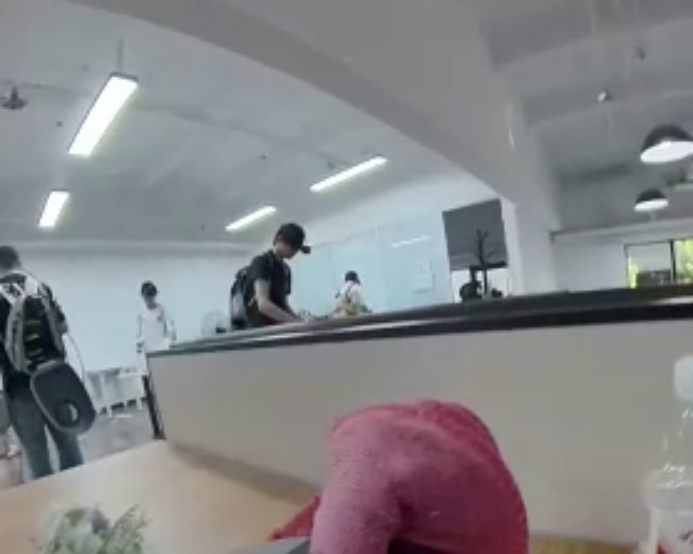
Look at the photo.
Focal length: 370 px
How far is the spot at (314, 264) from me, looking through this camera? Answer: about 6.41 m
I need the actual distance from the spot at (510, 140) to the spot at (552, 219), not the on-screen one. Answer: about 2.17 m
Next, the distance between the spot at (314, 264) and the spot at (346, 403). Answer: about 5.94 m
Find the depth of the spot at (669, 140). Answer: about 2.57 m
Between the spot at (567, 65) and the spot at (560, 249), how far is it? Answer: about 2.90 m
does the spot at (560, 249) sit further than 3 m away from the lens
Reply YES or NO. Answer: YES
Estimate the distance between the camera and the spot at (552, 219). Answer: about 5.48 m
